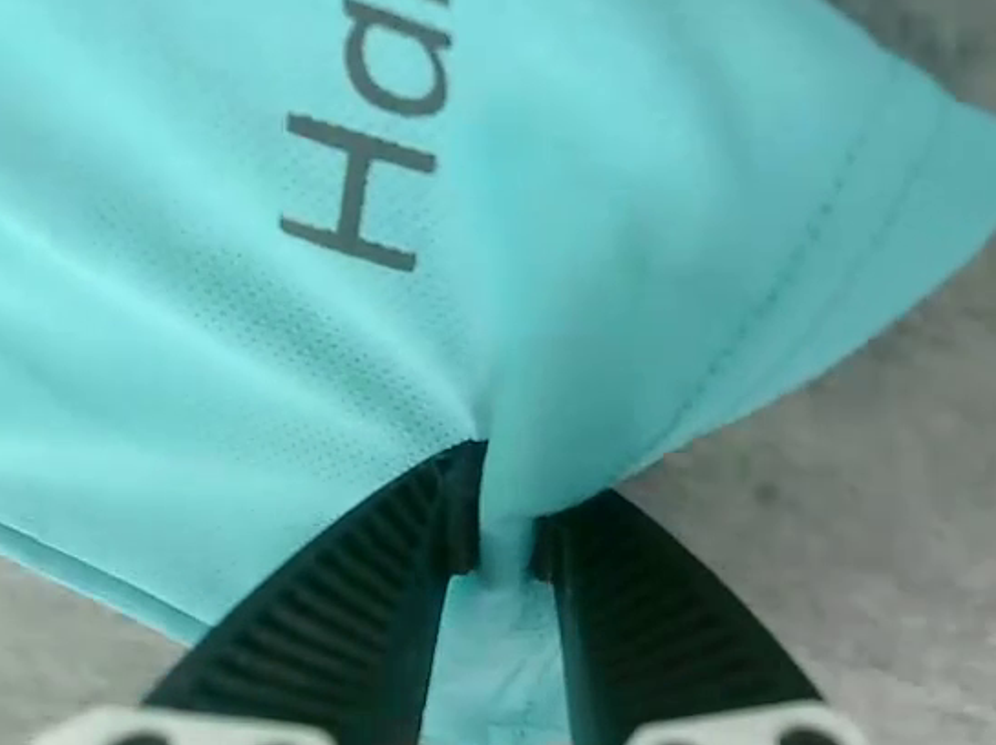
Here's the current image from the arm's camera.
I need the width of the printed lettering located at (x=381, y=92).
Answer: 1.4 centimeters
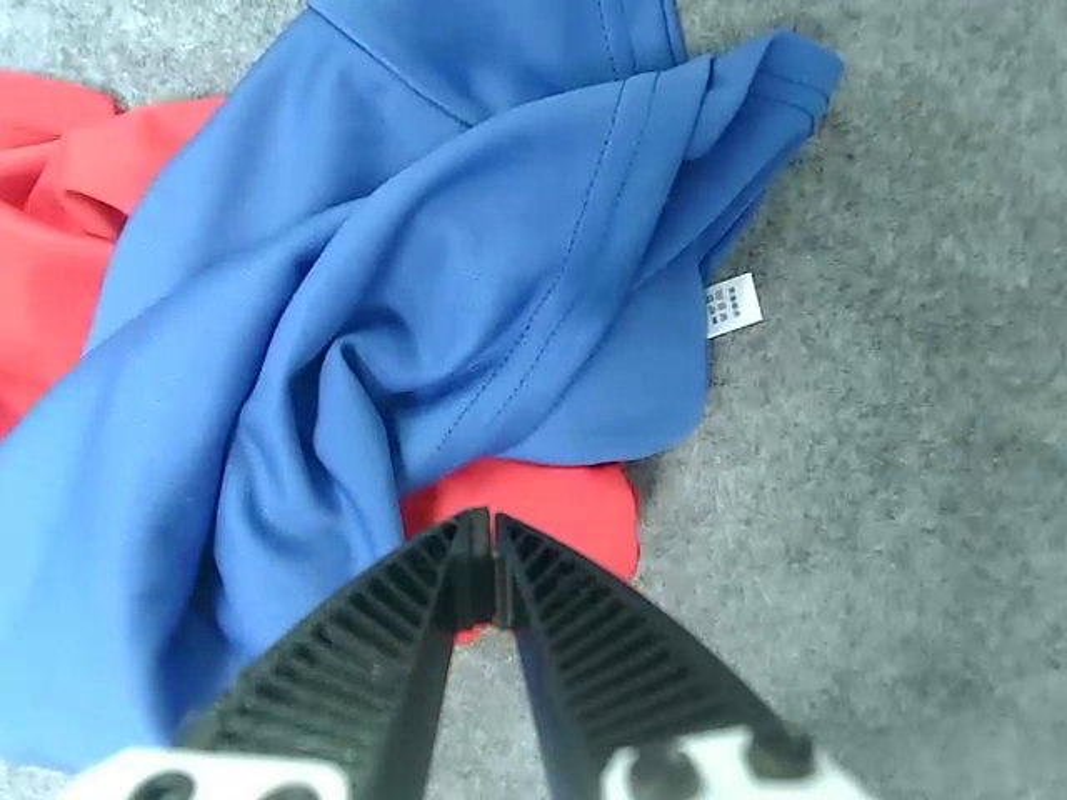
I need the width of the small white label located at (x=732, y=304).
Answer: 1.4 centimeters
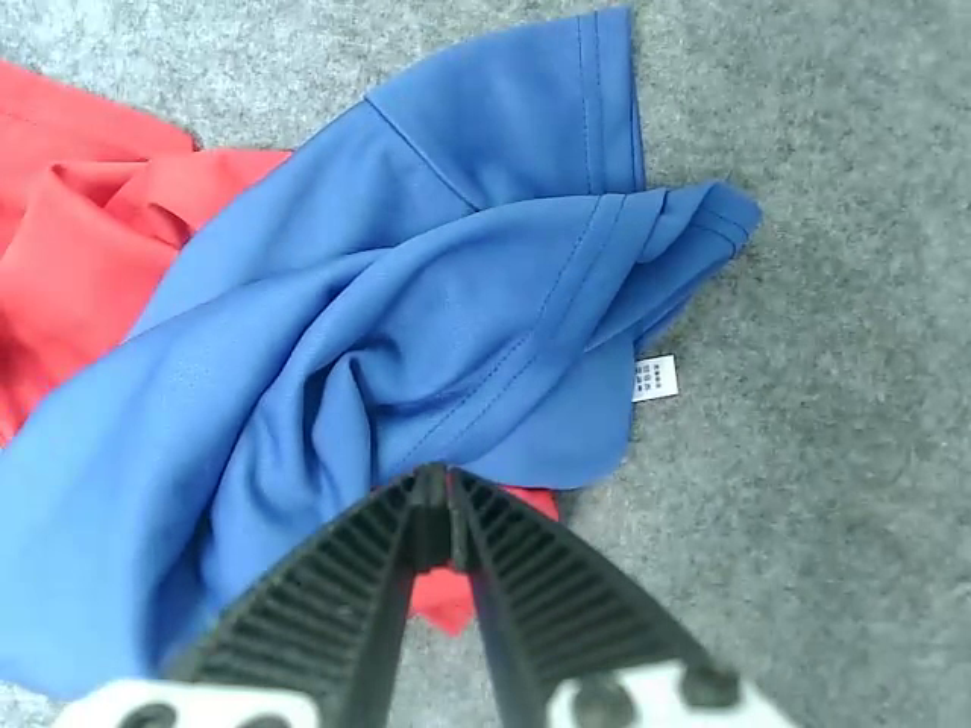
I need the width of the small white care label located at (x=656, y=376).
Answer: 1.4 centimeters
